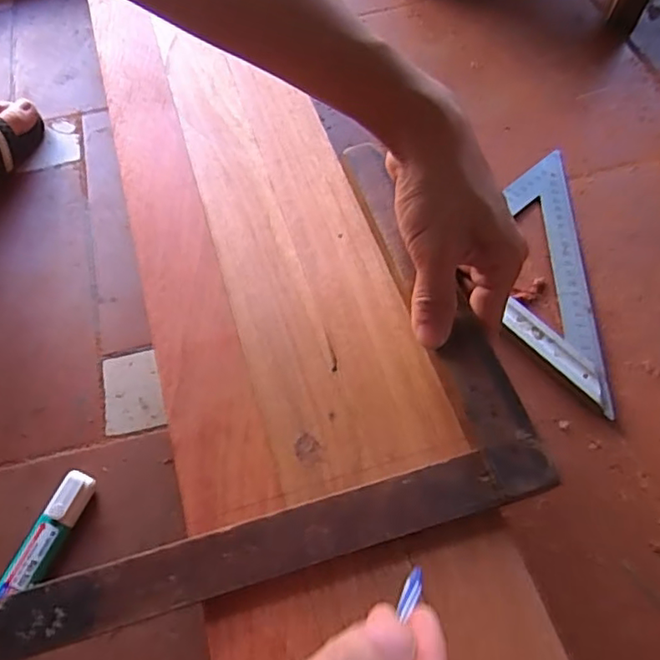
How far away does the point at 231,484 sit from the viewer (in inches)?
12.78

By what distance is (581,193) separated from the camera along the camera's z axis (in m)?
0.56

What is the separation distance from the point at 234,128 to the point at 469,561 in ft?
1.12

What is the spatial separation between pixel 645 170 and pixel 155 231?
1.522 ft

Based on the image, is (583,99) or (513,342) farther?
(583,99)

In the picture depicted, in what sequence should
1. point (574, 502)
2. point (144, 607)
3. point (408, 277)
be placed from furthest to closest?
1. point (574, 502)
2. point (408, 277)
3. point (144, 607)

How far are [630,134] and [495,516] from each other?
44.4 centimetres

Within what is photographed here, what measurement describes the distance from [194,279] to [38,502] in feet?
0.68

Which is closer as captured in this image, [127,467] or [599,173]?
[127,467]

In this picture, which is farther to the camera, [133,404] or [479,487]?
[133,404]

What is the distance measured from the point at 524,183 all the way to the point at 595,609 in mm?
350

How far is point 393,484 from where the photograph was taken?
31.9 centimetres

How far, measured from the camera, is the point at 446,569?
312 millimetres

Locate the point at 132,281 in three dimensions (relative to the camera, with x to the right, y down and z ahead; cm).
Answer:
(-18.0, -4.4, 50.4)

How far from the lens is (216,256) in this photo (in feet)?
1.29

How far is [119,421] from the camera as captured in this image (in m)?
0.45

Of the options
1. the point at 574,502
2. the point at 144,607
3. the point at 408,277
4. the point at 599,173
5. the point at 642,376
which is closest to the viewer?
the point at 144,607

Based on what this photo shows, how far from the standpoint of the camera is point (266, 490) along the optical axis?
325mm

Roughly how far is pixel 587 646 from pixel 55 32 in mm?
782

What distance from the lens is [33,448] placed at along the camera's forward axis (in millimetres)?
435

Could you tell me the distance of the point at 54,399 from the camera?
45.0 centimetres

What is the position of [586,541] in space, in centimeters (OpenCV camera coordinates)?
(17.2, 14.2, 42.0)

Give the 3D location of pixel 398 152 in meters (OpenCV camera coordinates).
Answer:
(0.038, -0.099, 0.318)
